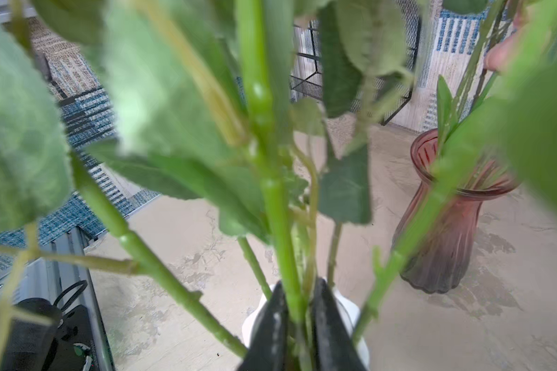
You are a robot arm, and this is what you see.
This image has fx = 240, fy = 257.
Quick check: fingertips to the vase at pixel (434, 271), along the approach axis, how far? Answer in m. 0.155
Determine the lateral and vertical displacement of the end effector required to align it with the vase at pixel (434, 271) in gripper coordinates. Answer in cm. right by 17.9, down by 17.5
